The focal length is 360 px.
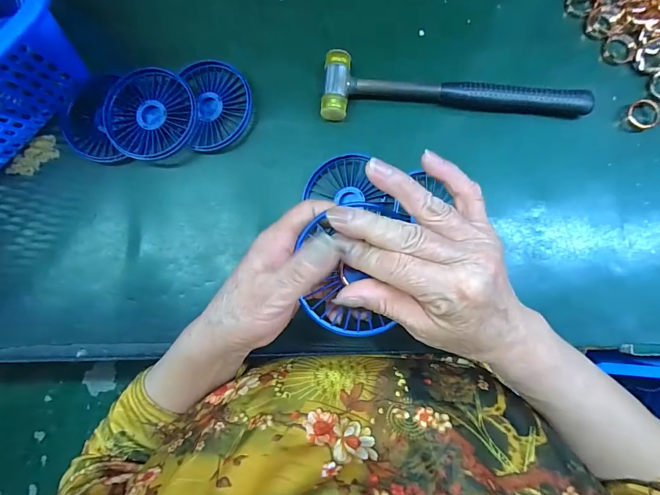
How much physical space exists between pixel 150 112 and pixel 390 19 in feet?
0.841

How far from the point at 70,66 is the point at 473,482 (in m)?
0.461

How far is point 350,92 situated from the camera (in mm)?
344

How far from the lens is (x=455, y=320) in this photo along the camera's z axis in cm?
20.6

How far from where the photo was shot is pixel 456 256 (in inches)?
8.00

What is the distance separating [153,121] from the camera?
0.354 metres

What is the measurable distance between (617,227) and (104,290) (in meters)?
0.477

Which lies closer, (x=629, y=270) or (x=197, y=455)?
(x=197, y=455)

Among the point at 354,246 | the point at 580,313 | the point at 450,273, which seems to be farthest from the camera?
the point at 580,313

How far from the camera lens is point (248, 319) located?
22.4 centimetres

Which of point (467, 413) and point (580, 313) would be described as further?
point (580, 313)

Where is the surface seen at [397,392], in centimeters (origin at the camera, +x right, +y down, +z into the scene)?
(4.6, 9.8, 24.7)

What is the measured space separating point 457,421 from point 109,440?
0.266 metres

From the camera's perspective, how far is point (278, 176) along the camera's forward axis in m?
0.350

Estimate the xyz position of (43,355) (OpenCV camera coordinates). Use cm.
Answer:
(-26.8, 10.1, 33.5)

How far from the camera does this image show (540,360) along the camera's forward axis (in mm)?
236

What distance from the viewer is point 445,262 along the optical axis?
205 mm

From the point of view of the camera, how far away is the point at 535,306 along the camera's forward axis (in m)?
0.332

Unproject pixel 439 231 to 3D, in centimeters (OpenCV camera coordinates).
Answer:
(6.4, -0.9, 21.6)

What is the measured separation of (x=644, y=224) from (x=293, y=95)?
1.129 ft

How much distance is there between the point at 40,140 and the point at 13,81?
81 millimetres

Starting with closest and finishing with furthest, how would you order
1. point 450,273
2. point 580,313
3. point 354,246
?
1. point 450,273
2. point 354,246
3. point 580,313
